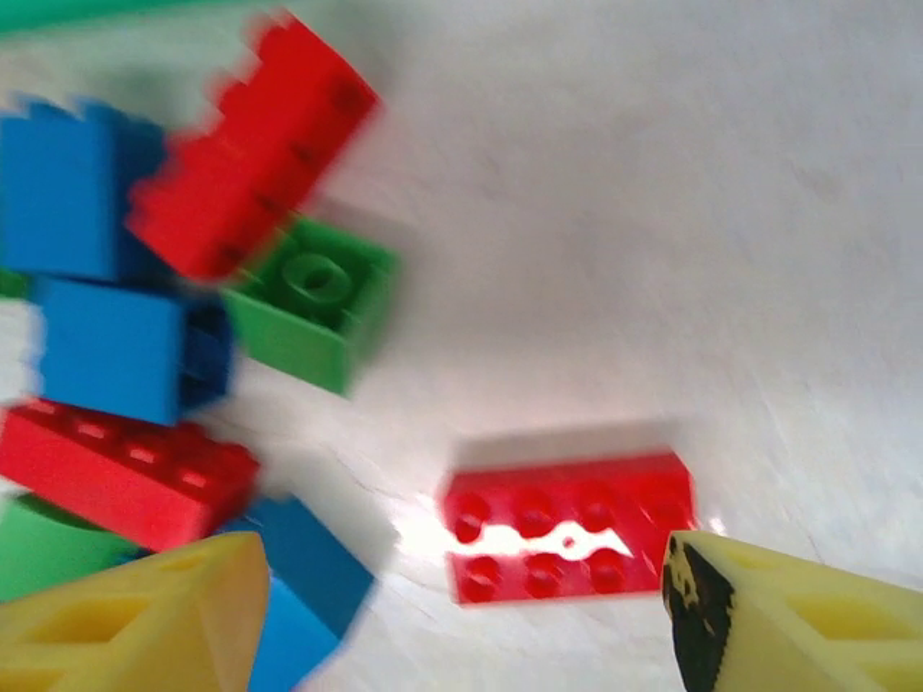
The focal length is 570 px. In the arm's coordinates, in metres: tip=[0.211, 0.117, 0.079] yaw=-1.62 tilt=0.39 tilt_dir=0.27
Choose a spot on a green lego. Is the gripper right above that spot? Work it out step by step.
Green lego: pixel (309, 309)
Spot straight below the gripper: (494, 447)
Gap right in the image ~ -0.044 m
Gap up in the image ~ 0.041 m
Image right, in the arm's axes = (cos(yaw), sin(yaw)) = (cos(-1.62), sin(-1.62)) = (-0.049, -0.999)
Image up, in the arm's axes = (-sin(yaw), cos(yaw)) = (0.999, -0.049)
Move = gap right * image right + gap up * image up = -0.044 * (-0.049, -0.999) + 0.041 * (0.999, -0.049) = (0.043, 0.042) m
Target = tip + move = (0.211, 0.117) + (0.043, 0.042) = (0.254, 0.159) m
Distance to move = sqrt(0.043**2 + 0.042**2) = 0.060 m
Lined up (within 0.02 m)? 0.060 >= 0.02, so no
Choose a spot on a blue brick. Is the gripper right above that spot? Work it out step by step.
Blue brick: pixel (142, 353)
Spot straight below the gripper: (494, 447)
Gap right in the image ~ -0.086 m
Gap up in the image ~ 0.030 m
Image right, in the arm's axes = (cos(yaw), sin(yaw)) = (cos(-1.62), sin(-1.62)) = (-0.049, -0.999)
Image up, in the arm's axes = (-sin(yaw), cos(yaw)) = (0.999, -0.049)
Move = gap right * image right + gap up * image up = -0.086 * (-0.049, -0.999) + 0.030 * (0.999, -0.049) = (0.034, 0.084) m
Target = tip + move = (0.211, 0.117) + (0.034, 0.084) = (0.245, 0.201) m
Distance to move = sqrt(0.034**2 + 0.084**2) = 0.091 m
Lined up (within 0.02 m)? 0.091 >= 0.02, so no
